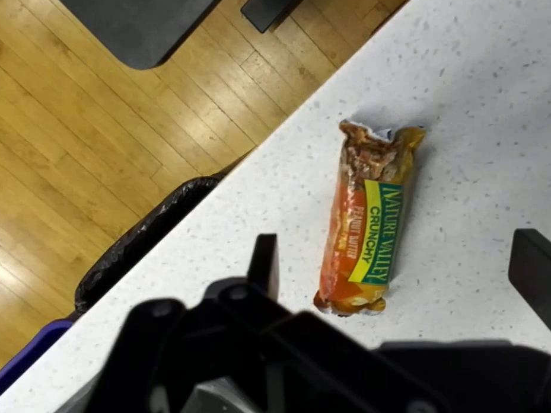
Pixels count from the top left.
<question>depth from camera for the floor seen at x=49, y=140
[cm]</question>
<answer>124.4 cm.</answer>
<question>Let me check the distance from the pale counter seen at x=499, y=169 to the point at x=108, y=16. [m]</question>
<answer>0.273 m.</answer>
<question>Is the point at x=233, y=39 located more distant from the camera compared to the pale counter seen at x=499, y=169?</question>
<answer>Yes.</answer>
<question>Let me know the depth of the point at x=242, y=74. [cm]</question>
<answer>109.2 cm.</answer>
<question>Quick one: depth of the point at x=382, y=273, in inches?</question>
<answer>10.0 in.</answer>
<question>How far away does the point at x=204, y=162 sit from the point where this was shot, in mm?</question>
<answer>1195 mm.</answer>
